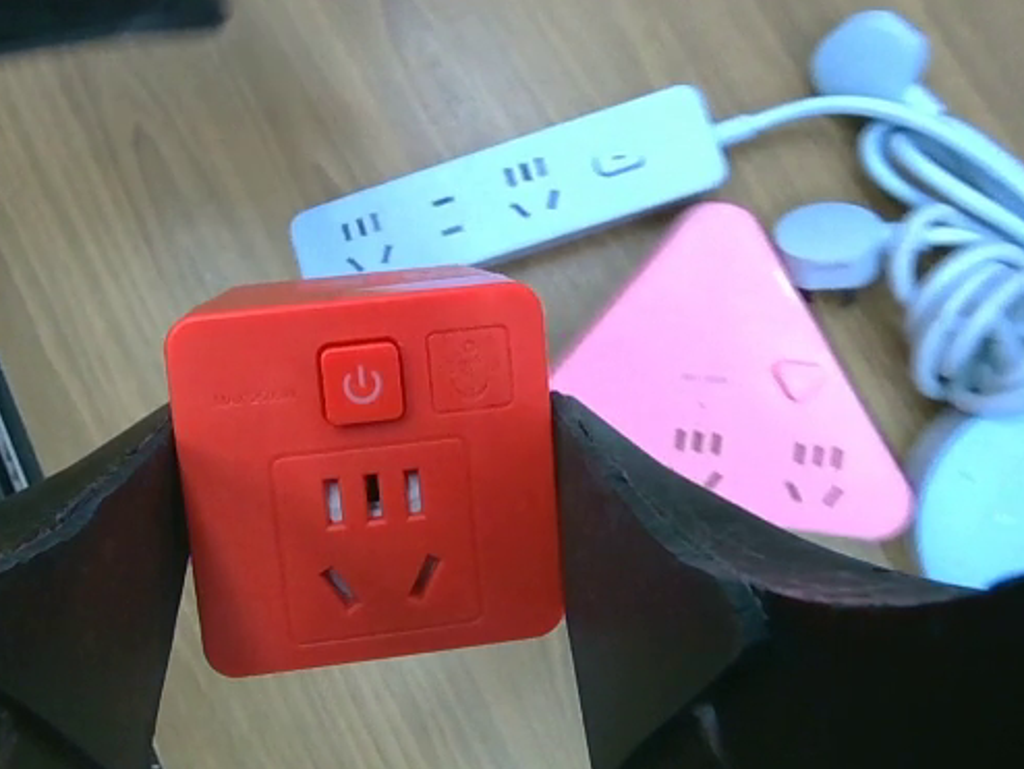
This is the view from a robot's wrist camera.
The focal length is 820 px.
By the rule that equal-sized things look smaller with distance, which of two equal-sized objects at these positions would seem smallest, the red cube adapter or the white power strip?
(A) the red cube adapter
(B) the white power strip
=> B
After turning the image a quarter turn clockwise, would the white power strip sit above or below the red cube adapter?
(A) above
(B) below
=> B
If a cursor that belongs on the white power strip sat on the red cube adapter instead, which way would it be off, right or left?
(A) right
(B) left
=> B
Sorting objects by depth in ascending order, with depth measured from the camera, which comes last, the red cube adapter or the white power strip?
(A) the white power strip
(B) the red cube adapter
=> A
